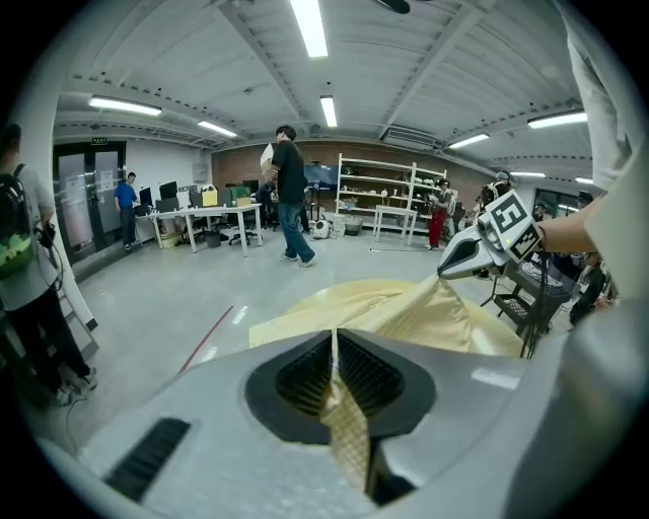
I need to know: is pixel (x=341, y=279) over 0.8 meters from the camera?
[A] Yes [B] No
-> [A] Yes
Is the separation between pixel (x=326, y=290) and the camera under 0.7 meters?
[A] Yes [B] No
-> [A] Yes
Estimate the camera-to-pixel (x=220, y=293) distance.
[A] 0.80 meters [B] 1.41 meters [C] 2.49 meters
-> [B] 1.41 meters
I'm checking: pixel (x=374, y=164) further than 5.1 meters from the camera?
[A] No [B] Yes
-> [A] No
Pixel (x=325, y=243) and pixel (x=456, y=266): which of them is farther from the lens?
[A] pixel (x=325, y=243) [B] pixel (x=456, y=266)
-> [A] pixel (x=325, y=243)
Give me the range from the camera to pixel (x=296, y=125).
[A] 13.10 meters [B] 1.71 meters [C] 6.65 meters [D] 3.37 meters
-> [D] 3.37 meters
